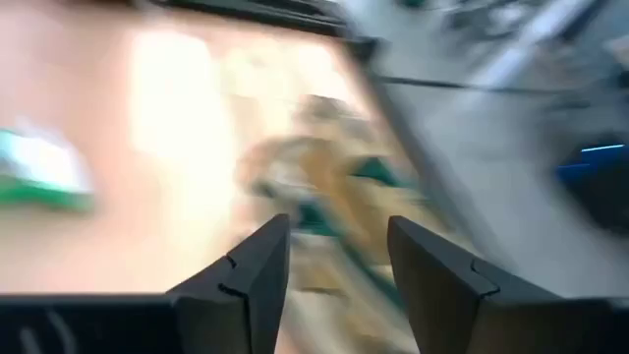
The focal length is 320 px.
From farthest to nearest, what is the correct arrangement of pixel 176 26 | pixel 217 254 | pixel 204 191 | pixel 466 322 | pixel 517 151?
pixel 517 151
pixel 176 26
pixel 204 191
pixel 217 254
pixel 466 322

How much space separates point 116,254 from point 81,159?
0.310 feet

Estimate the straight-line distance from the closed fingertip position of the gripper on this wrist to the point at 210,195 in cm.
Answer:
22.8

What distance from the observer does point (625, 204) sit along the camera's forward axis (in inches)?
79.04

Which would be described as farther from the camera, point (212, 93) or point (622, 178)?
point (622, 178)

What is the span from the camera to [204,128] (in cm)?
35.1

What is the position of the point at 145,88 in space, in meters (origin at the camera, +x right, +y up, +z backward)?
(-0.184, 0.097, -0.349)

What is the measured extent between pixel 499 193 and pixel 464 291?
2378 millimetres

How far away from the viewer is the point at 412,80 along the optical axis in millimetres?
2501

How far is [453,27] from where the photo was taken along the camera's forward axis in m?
3.330

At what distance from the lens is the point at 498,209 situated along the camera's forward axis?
6.563 feet

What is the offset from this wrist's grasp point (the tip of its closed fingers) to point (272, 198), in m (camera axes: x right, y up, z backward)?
(-0.052, -0.004, -0.219)

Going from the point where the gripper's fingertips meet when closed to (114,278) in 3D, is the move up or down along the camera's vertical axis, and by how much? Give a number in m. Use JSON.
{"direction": "down", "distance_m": 0.059}

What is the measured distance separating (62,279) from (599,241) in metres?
3.026

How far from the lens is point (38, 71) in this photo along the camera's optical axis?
0.309 meters

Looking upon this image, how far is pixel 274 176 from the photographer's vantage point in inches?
13.57

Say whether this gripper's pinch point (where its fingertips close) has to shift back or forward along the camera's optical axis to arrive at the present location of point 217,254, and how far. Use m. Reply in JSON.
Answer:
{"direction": "forward", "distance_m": 0.172}

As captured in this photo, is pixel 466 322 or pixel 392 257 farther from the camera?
pixel 392 257

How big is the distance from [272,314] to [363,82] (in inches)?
19.54

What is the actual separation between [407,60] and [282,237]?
2.855 meters

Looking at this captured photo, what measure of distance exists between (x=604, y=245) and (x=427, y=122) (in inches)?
60.49

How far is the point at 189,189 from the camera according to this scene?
0.997ft

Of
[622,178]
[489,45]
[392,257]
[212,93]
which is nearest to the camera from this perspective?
[392,257]

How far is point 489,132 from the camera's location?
2525mm

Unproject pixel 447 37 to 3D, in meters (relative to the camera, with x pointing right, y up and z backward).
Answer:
(1.391, 1.432, -3.276)

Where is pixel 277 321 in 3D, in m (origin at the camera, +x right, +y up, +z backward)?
(-0.010, -0.039, -0.087)
